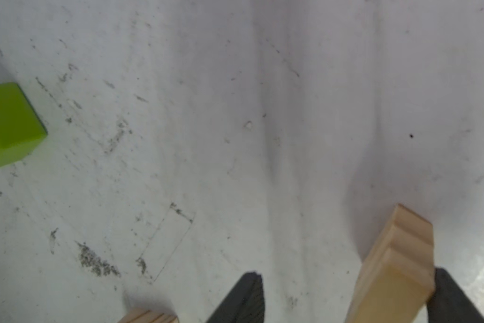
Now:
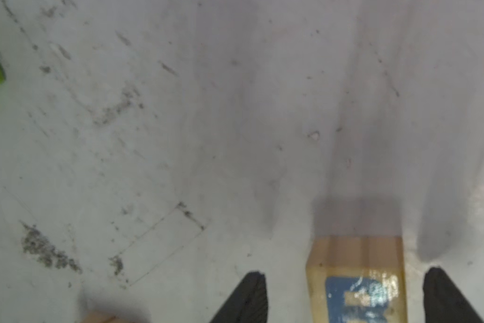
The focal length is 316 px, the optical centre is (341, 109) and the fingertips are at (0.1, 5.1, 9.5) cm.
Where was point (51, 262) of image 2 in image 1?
[100, 271]
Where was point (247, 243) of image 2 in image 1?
[225, 228]
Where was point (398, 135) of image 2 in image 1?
[308, 109]
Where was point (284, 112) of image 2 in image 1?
[223, 111]
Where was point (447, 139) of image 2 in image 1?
[346, 103]
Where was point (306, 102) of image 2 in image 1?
[236, 98]
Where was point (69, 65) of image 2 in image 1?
[81, 113]
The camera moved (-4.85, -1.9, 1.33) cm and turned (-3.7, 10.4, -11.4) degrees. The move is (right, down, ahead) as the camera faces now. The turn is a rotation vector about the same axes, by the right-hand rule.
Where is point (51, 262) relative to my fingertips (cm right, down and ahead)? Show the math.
Same point in image 1: (100, 271)
Lens distortion: small
Corrected for the turn = (100, 271) rotated by (3.7, -10.4, 11.4) degrees = (-29, 209)
Disparity in x = -29 - 51 = -80 px
Pixels from centre = -29 - 341 = -370 px
Depth = (focal length * move right - pixels from centre * move ahead) / disparity = (316 * (-4.85) - (-370) * 1.33) / (-80) = (-1532.6 - (-492.1)) / (-80) = -1040.5 / (-80) = 13.0 cm
Right of the camera ~ -12.0 cm
Down from the camera ~ 5.9 cm
From the fingertips = (right, down, depth) - fingertips = (-12.0, 5.9, 13.0) - (0.1, 5.1, 9.5) = (-12.1, 0.8, 3.5) cm
Between the fingers? no
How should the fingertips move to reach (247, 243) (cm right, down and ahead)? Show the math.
Same point in image 1: (225, 228)
Lens distortion: small
Corrected for the turn = (225, 228) rotated by (3.7, -10.4, 11.4) degrees = (136, 183)
Disparity in x = 136 - 247 = -111 px
Pixels from centre = 136 - 341 = -205 px
Depth = (focal length * move right - pixels from centre * move ahead) / disparity = (316 * (-4.85) - (-205) * 1.33) / (-111) = (-1532.6 - (-272.65)) / (-111) = -1259.95 / (-111) = 11.4 cm
Right of the camera ~ -3.4 cm
Down from the camera ~ 4.5 cm
From the fingertips = (right, down, depth) - fingertips = (-3.4, 4.5, 11.4) - (0.1, 5.1, 9.5) = (-3.5, -0.6, 1.9) cm
Between the fingers? no
